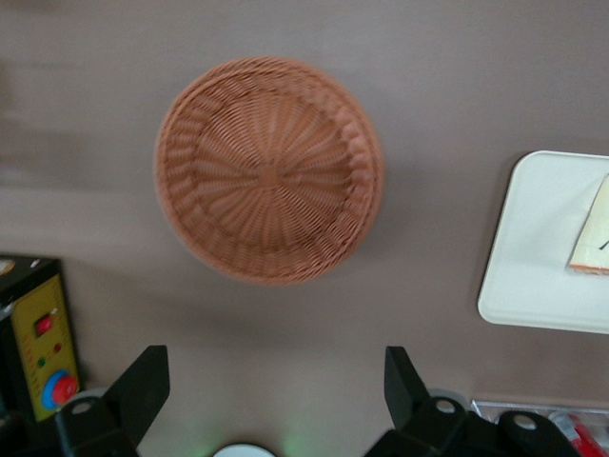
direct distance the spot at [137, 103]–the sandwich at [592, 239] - 67.0 cm
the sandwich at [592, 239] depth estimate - 52.7 cm
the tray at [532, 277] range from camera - 55.3 cm
